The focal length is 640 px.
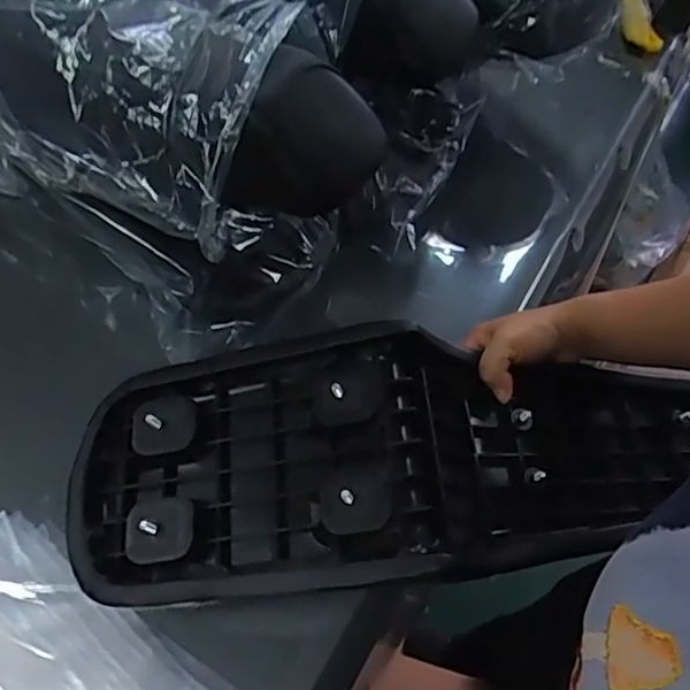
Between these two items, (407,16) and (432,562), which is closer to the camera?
(432,562)

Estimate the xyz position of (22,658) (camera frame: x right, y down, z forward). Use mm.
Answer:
(-233, 227, 468)

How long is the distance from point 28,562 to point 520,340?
0.43m

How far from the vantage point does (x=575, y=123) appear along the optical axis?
0.85 meters

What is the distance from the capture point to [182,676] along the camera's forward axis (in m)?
0.47

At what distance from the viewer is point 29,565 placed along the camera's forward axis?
50.5 cm

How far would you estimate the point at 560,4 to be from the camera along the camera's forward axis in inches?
25.01

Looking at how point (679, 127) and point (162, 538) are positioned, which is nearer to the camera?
point (162, 538)

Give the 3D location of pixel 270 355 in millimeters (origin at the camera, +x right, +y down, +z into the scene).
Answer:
(-57, 9, 503)

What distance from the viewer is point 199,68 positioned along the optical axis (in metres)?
0.47

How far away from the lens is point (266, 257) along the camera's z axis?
23.03 inches

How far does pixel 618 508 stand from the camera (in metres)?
0.51

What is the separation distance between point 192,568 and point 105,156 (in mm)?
308

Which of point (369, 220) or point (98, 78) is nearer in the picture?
point (98, 78)

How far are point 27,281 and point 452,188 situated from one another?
0.54 meters

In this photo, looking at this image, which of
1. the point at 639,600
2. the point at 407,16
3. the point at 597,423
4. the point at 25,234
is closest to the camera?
the point at 639,600

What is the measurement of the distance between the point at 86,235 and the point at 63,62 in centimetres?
16.5

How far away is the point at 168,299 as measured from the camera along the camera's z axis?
57.1 centimetres

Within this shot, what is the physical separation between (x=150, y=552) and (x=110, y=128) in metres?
0.31

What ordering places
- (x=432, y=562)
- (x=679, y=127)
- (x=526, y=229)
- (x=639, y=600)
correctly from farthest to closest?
(x=679, y=127) → (x=526, y=229) → (x=432, y=562) → (x=639, y=600)

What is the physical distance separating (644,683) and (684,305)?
1.046 feet

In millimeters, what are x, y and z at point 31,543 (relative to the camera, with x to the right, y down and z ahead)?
(-248, 158, 515)

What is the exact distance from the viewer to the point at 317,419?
18.57 inches
